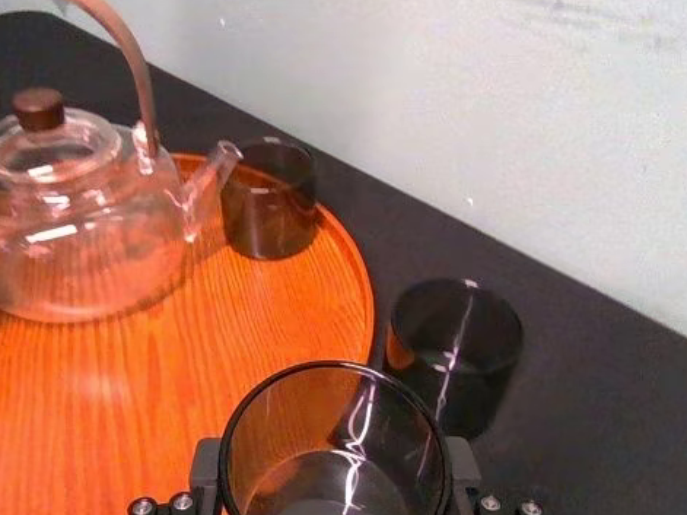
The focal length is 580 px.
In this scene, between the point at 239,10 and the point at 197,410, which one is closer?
the point at 197,410

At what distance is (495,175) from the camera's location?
430mm

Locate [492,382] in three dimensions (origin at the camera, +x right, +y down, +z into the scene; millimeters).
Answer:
(69, 58, 267)

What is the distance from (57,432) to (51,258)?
9.4cm

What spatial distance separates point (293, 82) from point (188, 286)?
0.249 m

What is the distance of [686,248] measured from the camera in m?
0.360

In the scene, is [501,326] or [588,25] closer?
[501,326]

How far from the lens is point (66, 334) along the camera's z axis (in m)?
0.334

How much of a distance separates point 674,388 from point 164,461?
285mm

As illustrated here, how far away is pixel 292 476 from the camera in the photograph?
0.631 feet

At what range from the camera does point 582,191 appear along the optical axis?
0.390m

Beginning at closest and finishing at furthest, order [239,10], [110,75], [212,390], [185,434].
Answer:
[185,434] < [212,390] < [239,10] < [110,75]

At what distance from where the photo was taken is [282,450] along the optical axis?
193 mm

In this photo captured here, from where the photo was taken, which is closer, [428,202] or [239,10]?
[428,202]

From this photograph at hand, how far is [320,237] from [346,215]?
4.4cm

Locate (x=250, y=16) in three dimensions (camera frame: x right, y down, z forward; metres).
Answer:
(-0.087, -0.222, 0.535)

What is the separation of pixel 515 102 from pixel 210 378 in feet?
0.875

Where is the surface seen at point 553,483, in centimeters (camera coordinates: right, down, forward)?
(10.3, 11.1, 28.0)

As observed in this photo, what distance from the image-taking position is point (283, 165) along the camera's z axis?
0.415 m

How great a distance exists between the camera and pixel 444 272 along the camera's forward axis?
405 mm

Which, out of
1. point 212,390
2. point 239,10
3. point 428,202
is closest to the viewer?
point 212,390

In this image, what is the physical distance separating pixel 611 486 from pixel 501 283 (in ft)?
0.499

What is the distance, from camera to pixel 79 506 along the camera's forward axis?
0.828 feet
